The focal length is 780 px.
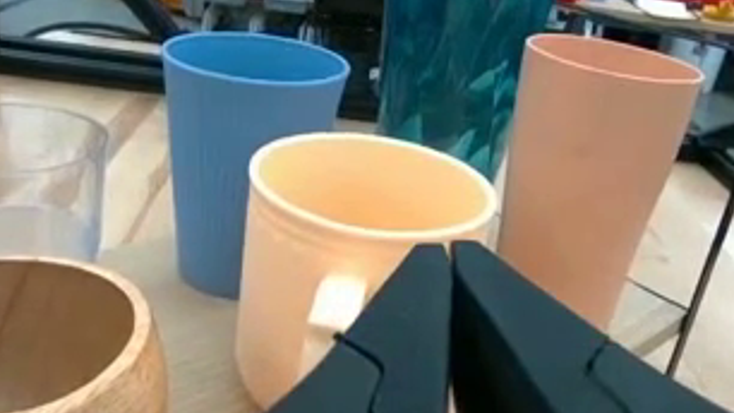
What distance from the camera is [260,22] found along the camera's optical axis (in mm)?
2270

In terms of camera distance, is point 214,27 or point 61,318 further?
point 214,27

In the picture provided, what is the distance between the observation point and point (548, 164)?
0.33 m

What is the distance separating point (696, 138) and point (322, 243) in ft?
2.08

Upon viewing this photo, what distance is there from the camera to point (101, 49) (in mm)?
784

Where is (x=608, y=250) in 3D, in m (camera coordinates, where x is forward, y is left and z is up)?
(0.337, -0.104, -0.019)

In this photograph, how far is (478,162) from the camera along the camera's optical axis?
1.336 feet

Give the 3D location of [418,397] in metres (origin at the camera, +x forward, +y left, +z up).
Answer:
(0.064, -0.004, -0.015)

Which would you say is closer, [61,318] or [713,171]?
[61,318]

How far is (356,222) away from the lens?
305mm

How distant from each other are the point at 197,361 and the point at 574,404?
266 mm

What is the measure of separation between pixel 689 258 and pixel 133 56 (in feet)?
1.78

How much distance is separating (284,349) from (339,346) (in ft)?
0.64

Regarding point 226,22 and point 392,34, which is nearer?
point 392,34

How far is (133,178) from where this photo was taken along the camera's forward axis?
56.1 cm

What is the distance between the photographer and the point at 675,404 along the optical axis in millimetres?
63

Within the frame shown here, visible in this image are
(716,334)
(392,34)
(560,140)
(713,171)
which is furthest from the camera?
(713,171)

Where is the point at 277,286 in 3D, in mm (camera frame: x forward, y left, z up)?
(255, 29, -26)

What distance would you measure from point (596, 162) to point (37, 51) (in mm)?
626

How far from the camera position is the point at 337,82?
12.61 inches

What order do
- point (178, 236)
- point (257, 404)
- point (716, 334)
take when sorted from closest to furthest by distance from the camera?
point (257, 404)
point (178, 236)
point (716, 334)

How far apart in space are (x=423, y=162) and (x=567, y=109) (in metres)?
0.07

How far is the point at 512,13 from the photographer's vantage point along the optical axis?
0.36 m
